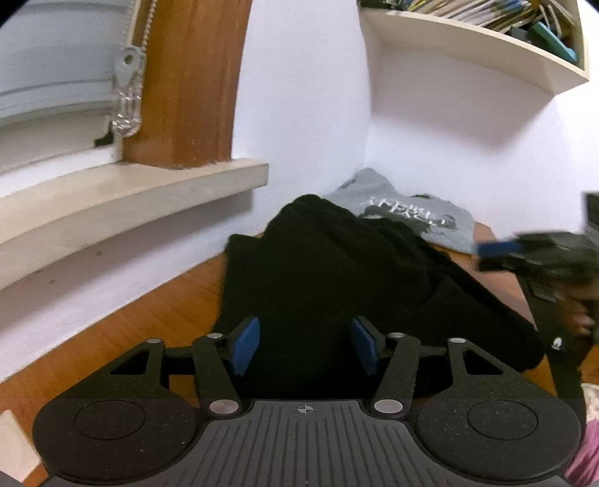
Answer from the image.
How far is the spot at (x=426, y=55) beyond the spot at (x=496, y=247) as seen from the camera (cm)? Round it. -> Roughly 31 cm.
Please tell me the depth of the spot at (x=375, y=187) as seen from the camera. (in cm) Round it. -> Approximately 64 cm.
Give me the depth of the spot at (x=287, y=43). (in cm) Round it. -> I'd estimate 29 cm.
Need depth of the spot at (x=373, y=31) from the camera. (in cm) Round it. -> 52 cm from the camera.
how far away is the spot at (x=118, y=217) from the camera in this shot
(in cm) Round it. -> That's 15 cm.
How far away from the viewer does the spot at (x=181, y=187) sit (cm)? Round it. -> Around 20 cm.
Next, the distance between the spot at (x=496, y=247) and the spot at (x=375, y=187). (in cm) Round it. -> Looks like 42 cm.
